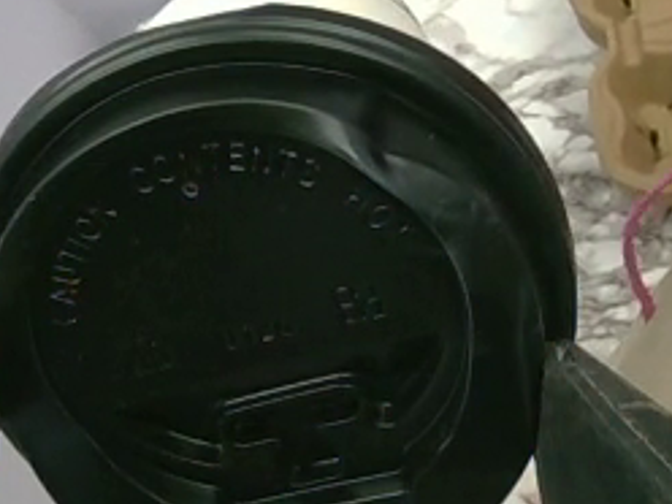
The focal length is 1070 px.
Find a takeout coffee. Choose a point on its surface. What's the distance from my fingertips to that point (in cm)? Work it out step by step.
Where the fingertips would meet: at (267, 358), depth ~ 14.9 cm
Takeout coffee: at (266, 285), depth ~ 14.0 cm
Forward = object depth - fingertip depth = 14.0 - 14.9 = -0.9 cm
Right of the fingertips ~ 0.0 cm
Down from the fingertips ~ -1.1 cm
Total distance = sqrt(forward**2 + right**2 + down**2) = sqrt((-0.9)**2 + 0.0**2 + (-1.1)**2) = 1.4 cm
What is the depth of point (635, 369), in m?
0.369
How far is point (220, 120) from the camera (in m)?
0.131
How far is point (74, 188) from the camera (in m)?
0.135
